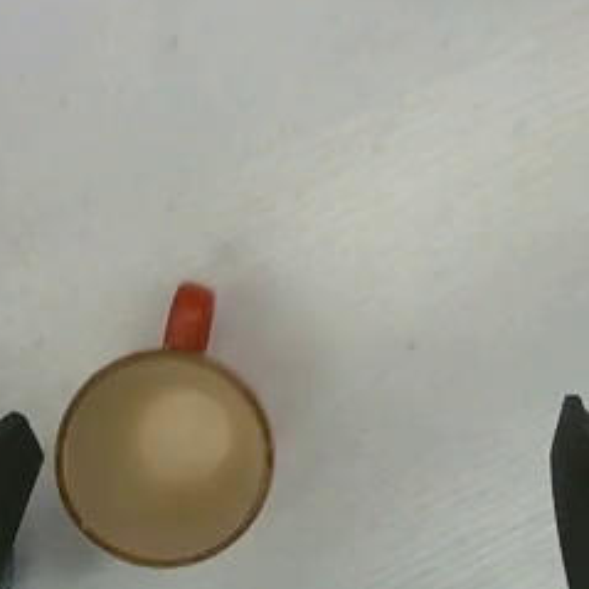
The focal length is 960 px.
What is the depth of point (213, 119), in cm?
33.7
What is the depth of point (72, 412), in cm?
28.4
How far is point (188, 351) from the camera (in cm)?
28.5
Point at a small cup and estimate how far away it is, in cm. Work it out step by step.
Location: (163, 434)
Opposite edges: (87, 536), (240, 379)
Size in pixels = √((240 - 87)² + (536 - 379)²) = 219 px
Physical size ≈ 6.5 cm
Distance from the camera = focal length × physical size / size in pixels = 960 × 6.5 / 219 = 28.5 cm
